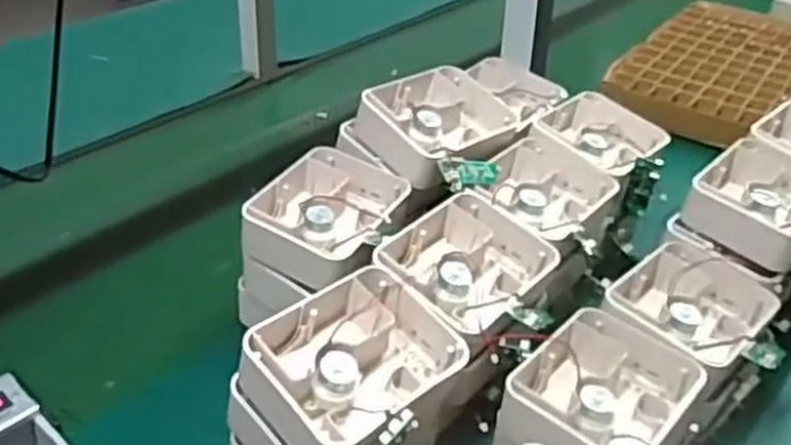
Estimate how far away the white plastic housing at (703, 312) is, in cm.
65.7
